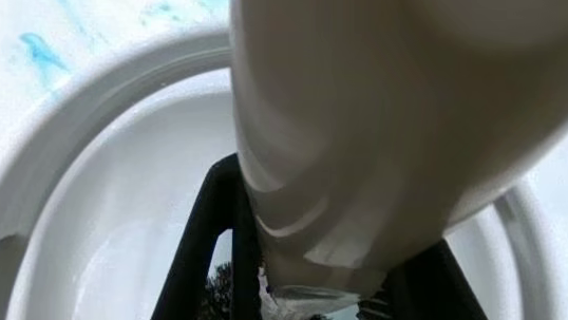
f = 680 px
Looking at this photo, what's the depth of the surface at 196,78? 0.369 m
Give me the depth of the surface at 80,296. 0.413 m
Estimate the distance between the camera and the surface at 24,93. 0.317 m
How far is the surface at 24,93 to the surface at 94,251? 0.131 m
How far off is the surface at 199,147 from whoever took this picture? 0.416 m
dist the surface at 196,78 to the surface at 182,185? 0.090 m
